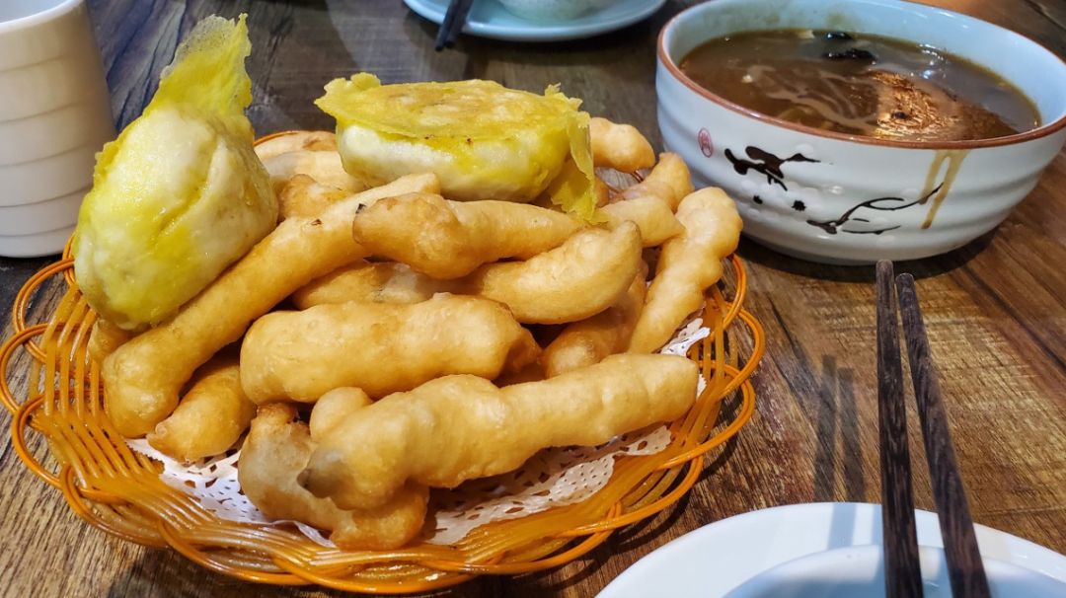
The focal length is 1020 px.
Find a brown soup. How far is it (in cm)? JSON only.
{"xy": [860, 84], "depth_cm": 45.3}
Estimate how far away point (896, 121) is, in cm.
42.4
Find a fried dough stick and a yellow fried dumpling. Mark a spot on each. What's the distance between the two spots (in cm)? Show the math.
Fried dough stick: at (492, 425), depth ≈ 29.2 cm
Yellow fried dumpling: at (177, 187), depth ≈ 30.5 cm
Difference across the image ≈ 11.7 cm
Depth difference = 30.5 − 29.2 = 1.3 cm
Total distance = √(difference across the image² + depth difference²) = √(11.7² + 1.3²) = 11.8 cm
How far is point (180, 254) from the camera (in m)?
0.308
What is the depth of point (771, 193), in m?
0.409
